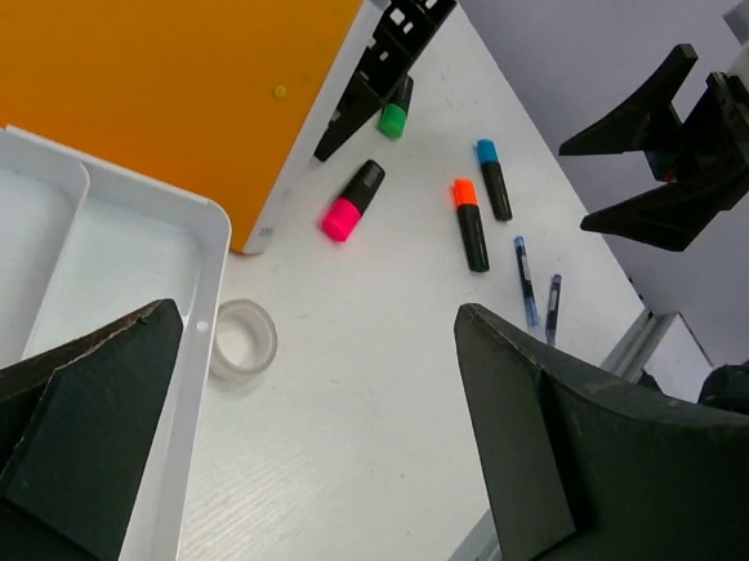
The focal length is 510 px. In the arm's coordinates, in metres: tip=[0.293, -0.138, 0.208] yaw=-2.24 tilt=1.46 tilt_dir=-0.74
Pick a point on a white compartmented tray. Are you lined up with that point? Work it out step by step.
White compartmented tray: at (54, 239)
Going straight down, the gripper lands at: (136, 431)
Gap right in the image ≈ -0.072 m
Gap up in the image ≈ 0.099 m
Image right, in the arm's axes = (cos(yaw), sin(yaw)) = (cos(-2.24), sin(-2.24)) = (-0.620, -0.784)
Image up, in the arm's axes = (-sin(yaw), cos(yaw)) = (0.784, -0.620)
Move = gap right × image right + gap up × image up = -0.072 × (-0.620, -0.784) + 0.099 × (0.784, -0.620) = (0.122, -0.005) m
New position = tip + move = (0.293, -0.138) + (0.122, -0.005) = (0.415, -0.143) m
Distance to move = √(0.122² + (-0.005)²) = 0.122 m
Lined up (within 0.02 m)? 0.122 ≥ 0.02, so no
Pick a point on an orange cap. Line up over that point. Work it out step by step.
Orange cap: at (464, 190)
Going straight down, the gripper lands at: (136, 431)
Gap right in the image ≈ 0.286 m
Gap up in the image ≈ 0.287 m
Image right, in the arm's axes = (cos(yaw), sin(yaw)) = (cos(-2.24), sin(-2.24)) = (-0.620, -0.784)
Image up, in the arm's axes = (-sin(yaw), cos(yaw)) = (0.784, -0.620)
Move = gap right × image right + gap up × image up = 0.286 × (-0.620, -0.784) + 0.287 × (0.784, -0.620) = (0.048, -0.402) m
New position = tip + move = (0.293, -0.138) + (0.048, -0.402) = (0.341, -0.540) m
Distance to move = √(0.048² + (-0.402)²) = 0.405 m
Lined up before the move (within 0.02 m)? 0.405 ≥ 0.02, so no
